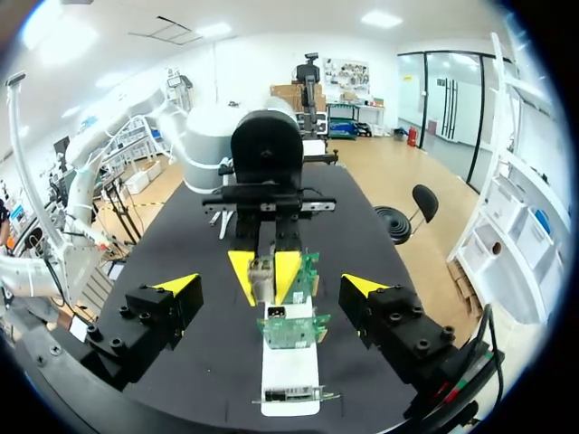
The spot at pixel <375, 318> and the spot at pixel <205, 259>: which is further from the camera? spot at pixel <205, 259>
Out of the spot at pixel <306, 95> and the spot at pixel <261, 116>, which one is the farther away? spot at pixel <306, 95>
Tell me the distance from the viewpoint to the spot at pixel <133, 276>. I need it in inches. 13.7
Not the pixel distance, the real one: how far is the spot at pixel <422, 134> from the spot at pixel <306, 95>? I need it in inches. 112.8
